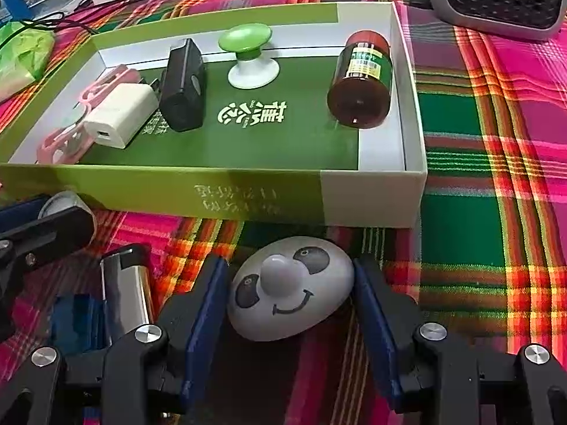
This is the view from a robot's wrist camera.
Query: Check whether the width of the brown red-capped bottle seen at <361, 91> is under 40 mm. (Y/N)
Result: Y.
Query: How far from the camera would you say the brown red-capped bottle seen at <361, 91> is? Measure in millimetres.
Result: Around 163 mm.
